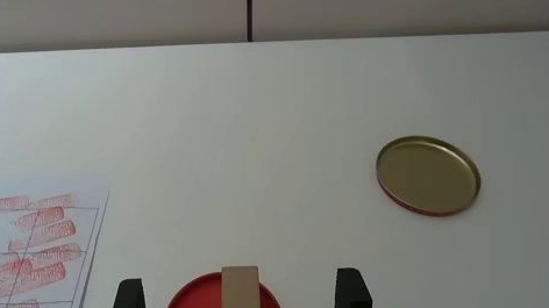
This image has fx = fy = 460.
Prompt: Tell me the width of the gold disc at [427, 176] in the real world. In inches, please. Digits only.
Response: 3.3

